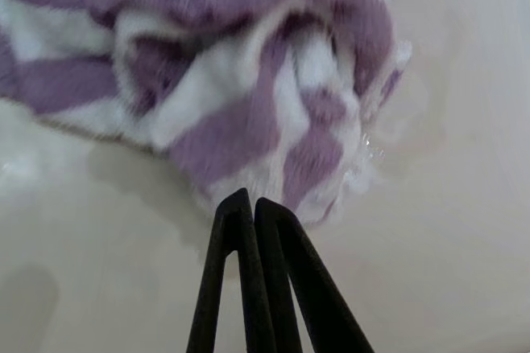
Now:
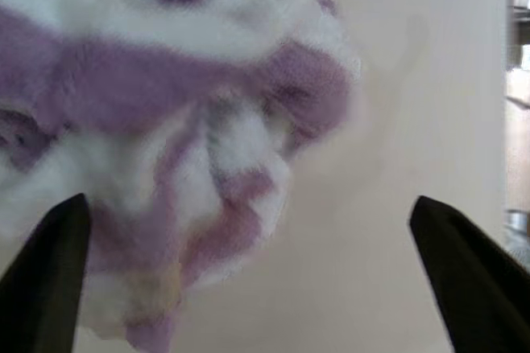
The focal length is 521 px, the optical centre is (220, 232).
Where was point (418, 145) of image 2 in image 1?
[474, 112]
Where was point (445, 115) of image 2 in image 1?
[494, 86]
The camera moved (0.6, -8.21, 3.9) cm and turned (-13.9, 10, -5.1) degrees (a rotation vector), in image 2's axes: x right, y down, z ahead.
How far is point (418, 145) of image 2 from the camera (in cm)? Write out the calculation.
Same point in image 1: (474, 112)
Lens distortion: small
Corrected for the turn = (474, 112) rotated by (13.9, -10, 5.1) degrees = (400, 3)
Shift in y = 3 − 145 = -142 px
Pixels from centre = 3 − 232 = -229 px
Depth = (focal length × move down − pixels from centre × move ahead) ÷ shift = (521 × (-8.21) − (-229) × 3.9) ÷ (-142) = (-4277.41 − (-893.1)) ÷ (-142) = -3384.31 ÷ (-142) = 23.8 cm
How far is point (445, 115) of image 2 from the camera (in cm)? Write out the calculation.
Same point in image 1: (494, 86)
Lens distortion: small
Corrected for the turn = (494, 86) rotated by (13.9, -10, 5.1) degrees = (423, -23)
Shift in y = -23 − 115 = -138 px
Pixels from centre = -23 − 232 = -255 px
Depth = (focal length × move down − pixels from centre × move ahead) ÷ shift = (521 × (-8.21) − (-255) × 3.9) ÷ (-138) = (-4277.41 − (-994.5)) ÷ (-138) = -3282.91 ÷ (-138) = 23.8 cm
